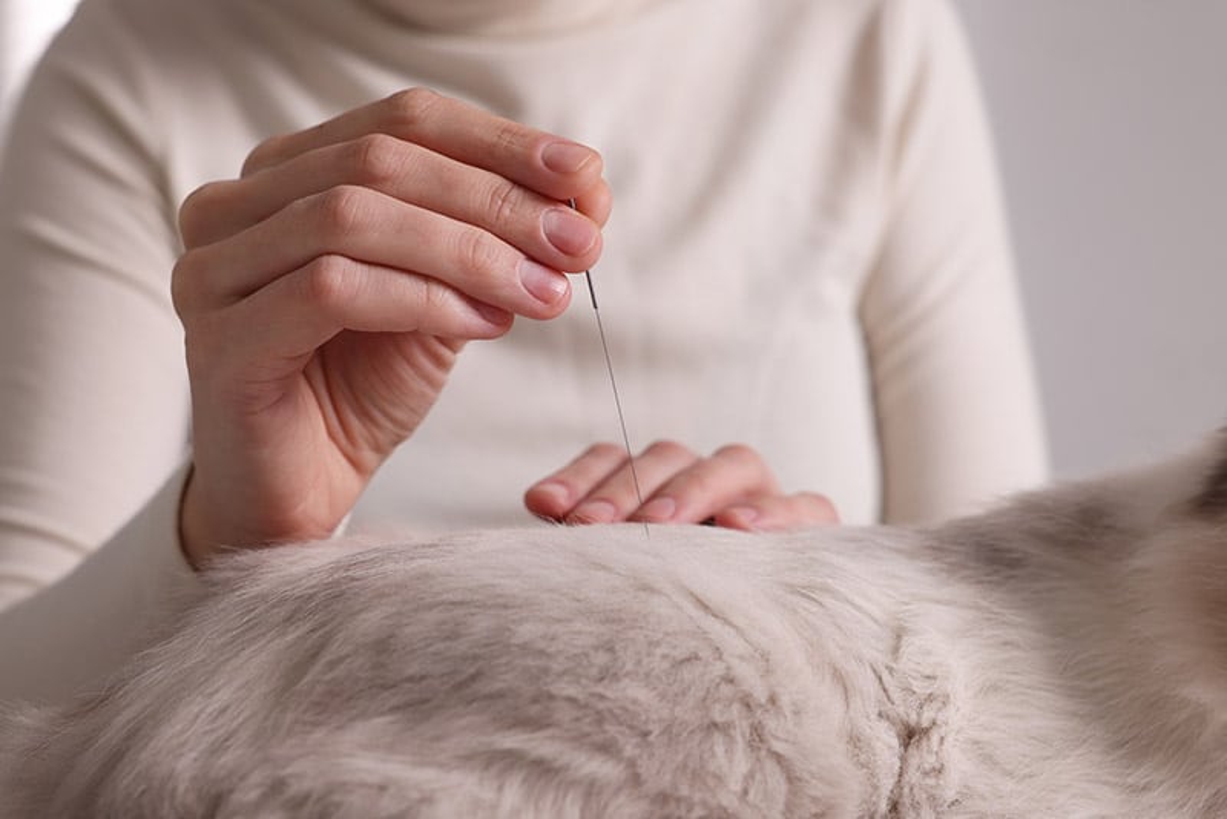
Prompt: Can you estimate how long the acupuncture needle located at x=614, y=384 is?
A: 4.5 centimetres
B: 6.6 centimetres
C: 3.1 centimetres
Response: B

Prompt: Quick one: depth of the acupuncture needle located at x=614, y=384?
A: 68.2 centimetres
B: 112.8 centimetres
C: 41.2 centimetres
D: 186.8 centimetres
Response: C

